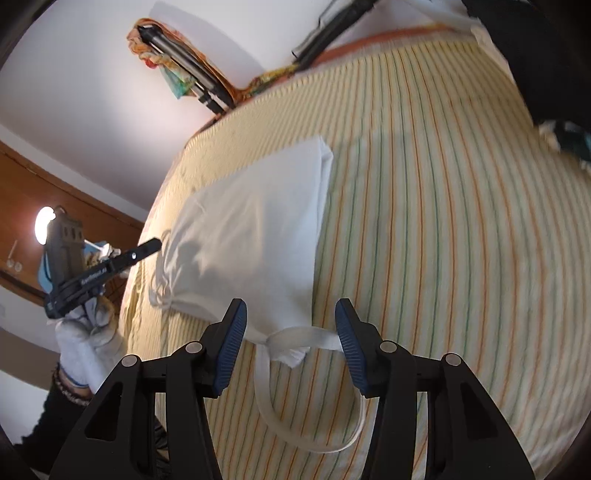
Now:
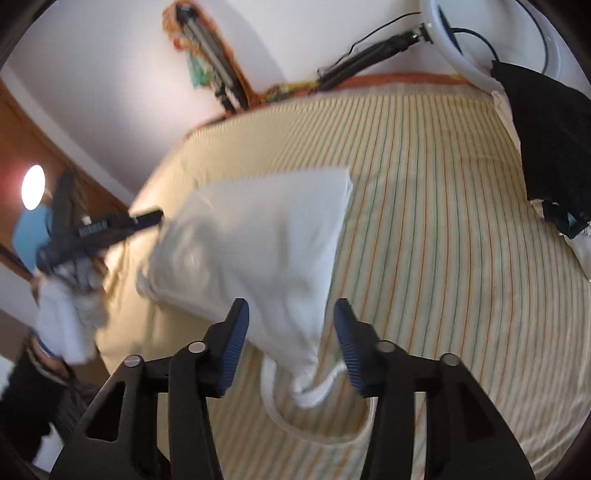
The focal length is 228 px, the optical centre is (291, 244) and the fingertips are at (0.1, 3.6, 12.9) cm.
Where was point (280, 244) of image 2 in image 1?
[265, 232]
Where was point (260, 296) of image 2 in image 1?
[251, 289]
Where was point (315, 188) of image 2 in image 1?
[293, 167]
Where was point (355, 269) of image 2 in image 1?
[344, 244]
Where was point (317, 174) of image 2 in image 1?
[291, 150]
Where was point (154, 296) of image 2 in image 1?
[164, 307]
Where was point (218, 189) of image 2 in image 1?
[208, 189]
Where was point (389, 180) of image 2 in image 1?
[373, 141]
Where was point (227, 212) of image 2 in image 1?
[217, 210]
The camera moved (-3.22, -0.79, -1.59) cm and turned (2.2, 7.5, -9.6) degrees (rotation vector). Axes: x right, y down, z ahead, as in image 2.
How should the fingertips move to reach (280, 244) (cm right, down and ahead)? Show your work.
In image 1: (265, 232)
Lens distortion: small
Without the rotation = (265, 232) rotated by (-2.2, -7.5, 9.6) degrees = (236, 234)
Disparity in x = 236 - 280 = -44 px
Pixels from centre = 236 - 291 = -55 px
Depth = (focal length * move right - pixels from centre * move ahead) / disparity = (228 * (-3.22) - (-55) * (-1.59)) / (-44) = (-734.16 - 87.45) / (-44) = -821.61 / (-44) = 18.7 cm
Right of the camera = (x - centre x) * depth / focal length = (280 - 291) * 18.7 / 228 = -0.9 cm
Down from the camera = (y - centre y) * depth / focal length = (244 - 244) * 18.7 / 228 = 0.0 cm
From the fingertips = (right, down, depth) - fingertips = (-0.9, 0.0, 18.7) - (0.1, 3.6, 12.9) = (-1.0, -3.6, 5.8) cm
Between the fingers? no
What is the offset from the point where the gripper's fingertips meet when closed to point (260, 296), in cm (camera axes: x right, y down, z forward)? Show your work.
In image 1: (251, 289)
Lens distortion: small
Without the rotation = (251, 289) rotated by (-2.2, -7.5, 9.6) degrees = (211, 290)
Disparity in x = 211 - 260 = -49 px
Pixels from centre = 211 - 291 = -80 px
Depth = (focal length * move right - pixels from centre * move ahead) / disparity = (228 * (-3.22) - (-80) * (-1.59)) / (-49) = (-734.16 - 127.2) / (-49) = -861.36 / (-49) = 17.6 cm
Right of the camera = (x - centre x) * depth / focal length = (260 - 291) * 17.6 / 228 = -2.4 cm
Down from the camera = (y - centre y) * depth / focal length = (296 - 244) * 17.6 / 228 = 4.0 cm
From the fingertips = (right, down, depth) - fingertips = (-2.4, 4.0, 17.6) - (0.1, 3.6, 12.9) = (-2.5, 0.4, 4.7) cm
Between the fingers? no
